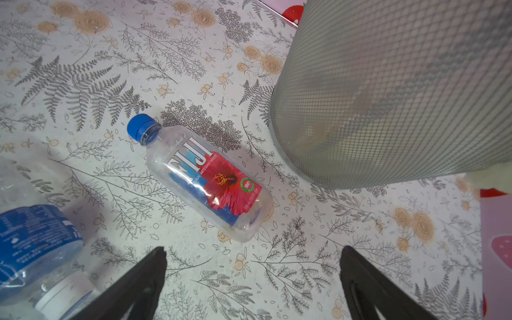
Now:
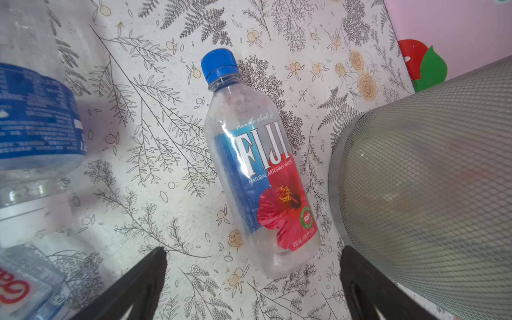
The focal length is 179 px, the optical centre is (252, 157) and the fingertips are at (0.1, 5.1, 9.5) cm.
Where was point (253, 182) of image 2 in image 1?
[195, 185]
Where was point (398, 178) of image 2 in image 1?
[304, 115]
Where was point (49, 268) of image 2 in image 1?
out of view
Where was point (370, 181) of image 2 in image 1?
[291, 131]
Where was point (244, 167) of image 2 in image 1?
[183, 179]
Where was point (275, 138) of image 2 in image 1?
[195, 148]
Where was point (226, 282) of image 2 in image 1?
[233, 270]
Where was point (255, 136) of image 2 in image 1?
[179, 155]
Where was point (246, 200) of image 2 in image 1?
[199, 200]
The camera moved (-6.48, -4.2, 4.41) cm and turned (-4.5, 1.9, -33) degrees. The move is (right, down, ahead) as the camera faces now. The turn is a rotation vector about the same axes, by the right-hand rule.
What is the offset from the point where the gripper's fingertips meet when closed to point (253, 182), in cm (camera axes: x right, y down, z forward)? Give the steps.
In image 1: (195, 185)
Lens distortion: small
With the camera's turn undone = (195, 185) rotated by (4.5, -1.9, 33) degrees = (187, 134)
Parallax in x = 187 − 253 = -66 px
Pixels from centre = 187 − 252 = -65 px
Depth = (focal length × move right − pixels from centre × move ahead) / parallax = (179 × (-6.48) − (-65) × 4.41) / (-66) = (-1159.92 − (-286.65)) / (-66) = -873.27 / (-66) = 13.2 cm
Right of the camera ≈ 0.0 cm
Down from the camera ≈ 1.7 cm
Offset = (right, down, depth) − fingertips = (0.0, 1.7, 13.2) − (0.1, 5.1, 9.5) = (-0.1, -3.4, 3.7) cm
Between the fingers? no
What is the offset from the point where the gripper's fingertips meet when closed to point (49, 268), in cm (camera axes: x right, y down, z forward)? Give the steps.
In image 1: out of view, so can't triangulate
Estimated depth ≈ 12.1 cm
Right of the camera ≈ -13.8 cm
Down from the camera ≈ 7.0 cm
Offset = (right, down, depth) − fingertips = (-13.8, 7.0, 12.1) − (0.1, 5.1, 9.5) = (-13.9, 1.9, 2.6) cm
Between the fingers? no
